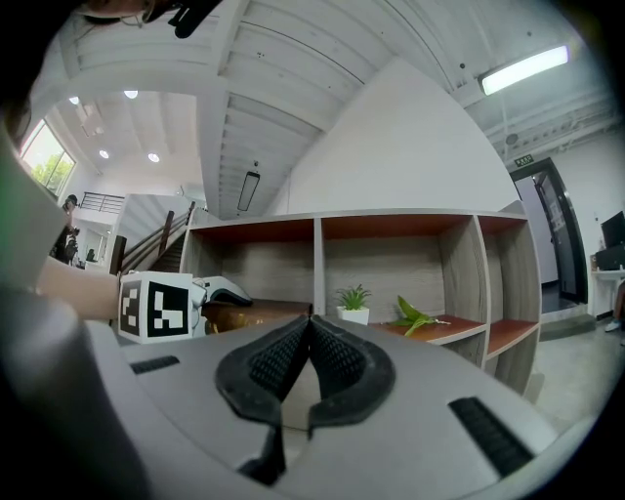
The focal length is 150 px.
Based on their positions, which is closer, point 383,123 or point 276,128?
point 383,123

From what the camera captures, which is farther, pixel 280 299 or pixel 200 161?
pixel 200 161

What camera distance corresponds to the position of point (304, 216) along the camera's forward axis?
9.72 inches

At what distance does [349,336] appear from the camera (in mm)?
76

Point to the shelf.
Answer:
[457,278]

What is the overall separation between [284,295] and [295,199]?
1.655m

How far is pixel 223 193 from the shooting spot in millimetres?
2703

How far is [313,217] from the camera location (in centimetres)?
24.3

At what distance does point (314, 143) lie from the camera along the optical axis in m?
1.613

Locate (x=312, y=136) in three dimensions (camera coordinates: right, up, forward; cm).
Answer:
(-1.5, 138.8, 161.5)

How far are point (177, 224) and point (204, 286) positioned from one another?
5716 millimetres

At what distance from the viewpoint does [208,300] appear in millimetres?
185

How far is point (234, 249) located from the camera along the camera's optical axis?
0.399 meters

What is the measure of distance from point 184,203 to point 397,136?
6.229 m

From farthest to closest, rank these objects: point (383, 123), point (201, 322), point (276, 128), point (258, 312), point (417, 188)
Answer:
1. point (276, 128)
2. point (383, 123)
3. point (417, 188)
4. point (258, 312)
5. point (201, 322)

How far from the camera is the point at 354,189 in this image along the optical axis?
36.72 inches

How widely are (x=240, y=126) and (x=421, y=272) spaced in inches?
86.55

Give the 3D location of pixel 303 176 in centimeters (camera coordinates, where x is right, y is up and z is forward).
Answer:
(-12.4, 86.7, 173.3)
